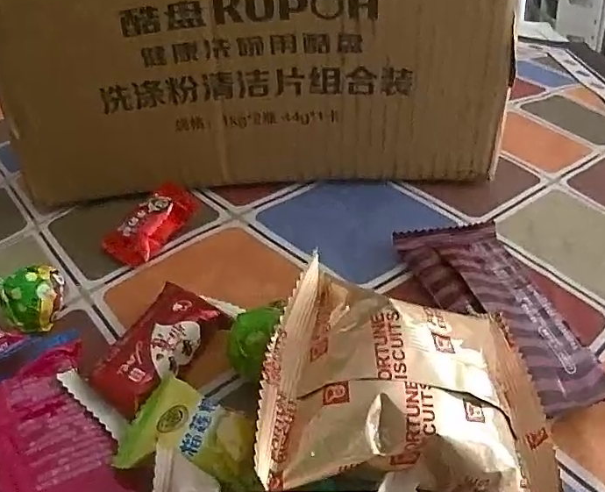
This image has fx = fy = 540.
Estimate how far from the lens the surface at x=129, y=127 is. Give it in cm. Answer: 23.4 centimetres.
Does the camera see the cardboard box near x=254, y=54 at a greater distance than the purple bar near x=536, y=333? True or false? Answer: True.
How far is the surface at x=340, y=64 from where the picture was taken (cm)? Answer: 22.0 centimetres.
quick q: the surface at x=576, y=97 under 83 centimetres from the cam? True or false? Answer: True.
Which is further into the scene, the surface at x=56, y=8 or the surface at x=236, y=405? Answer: The surface at x=56, y=8.
